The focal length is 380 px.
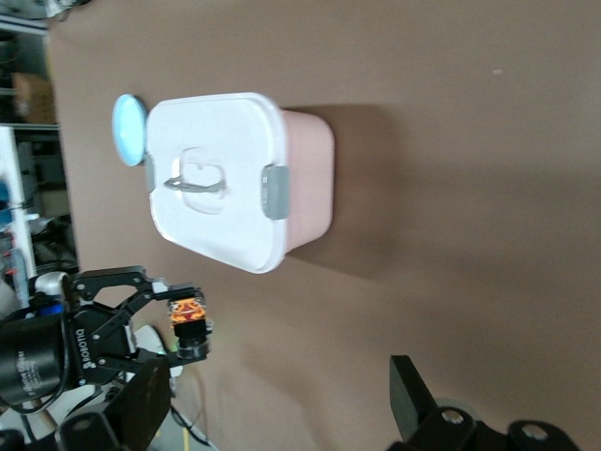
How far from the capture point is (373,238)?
1.822 feet

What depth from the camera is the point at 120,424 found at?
0.113 metres

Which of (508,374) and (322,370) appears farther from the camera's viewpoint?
(322,370)

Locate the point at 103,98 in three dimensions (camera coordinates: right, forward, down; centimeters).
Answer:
(-60.3, 114.2, -38.9)

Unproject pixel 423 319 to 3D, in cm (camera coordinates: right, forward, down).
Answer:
(17.2, 52.0, 13.2)

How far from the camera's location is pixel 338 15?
53.2cm

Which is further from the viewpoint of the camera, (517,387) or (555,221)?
(517,387)

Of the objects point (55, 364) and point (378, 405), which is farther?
point (378, 405)

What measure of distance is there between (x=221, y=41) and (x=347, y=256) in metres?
0.479

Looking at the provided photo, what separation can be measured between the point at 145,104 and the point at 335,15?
24.29 inches

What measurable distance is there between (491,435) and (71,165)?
168.3cm

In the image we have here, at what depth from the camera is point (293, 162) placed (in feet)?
1.566

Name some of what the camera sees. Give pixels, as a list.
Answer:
- switch (190, 313)

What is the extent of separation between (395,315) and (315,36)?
43.6 cm

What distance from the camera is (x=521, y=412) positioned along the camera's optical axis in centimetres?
45.0

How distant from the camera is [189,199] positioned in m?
0.598

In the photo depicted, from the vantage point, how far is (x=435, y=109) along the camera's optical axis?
0.462m

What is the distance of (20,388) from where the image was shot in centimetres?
32.3
